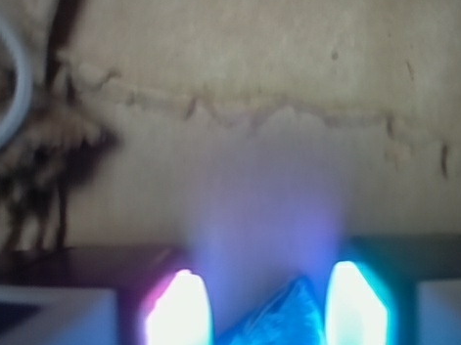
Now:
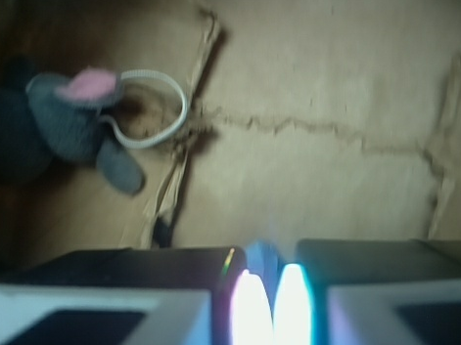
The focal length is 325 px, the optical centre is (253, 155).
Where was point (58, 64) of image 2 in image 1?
out of view
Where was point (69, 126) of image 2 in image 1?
out of view
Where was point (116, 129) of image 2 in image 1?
out of view
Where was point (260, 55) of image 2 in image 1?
out of view
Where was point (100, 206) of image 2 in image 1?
out of view
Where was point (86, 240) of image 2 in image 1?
out of view
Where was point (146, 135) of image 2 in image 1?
out of view
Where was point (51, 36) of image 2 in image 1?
out of view
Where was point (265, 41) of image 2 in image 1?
out of view
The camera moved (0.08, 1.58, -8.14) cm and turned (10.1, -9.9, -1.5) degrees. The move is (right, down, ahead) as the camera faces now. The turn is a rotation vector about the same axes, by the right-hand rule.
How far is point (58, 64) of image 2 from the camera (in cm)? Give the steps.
Same point in image 1: out of view, so can't triangulate
Depth ≈ 16.1 cm
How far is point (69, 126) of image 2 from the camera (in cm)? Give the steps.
Same point in image 1: out of view, so can't triangulate
Depth ≈ 12.4 cm
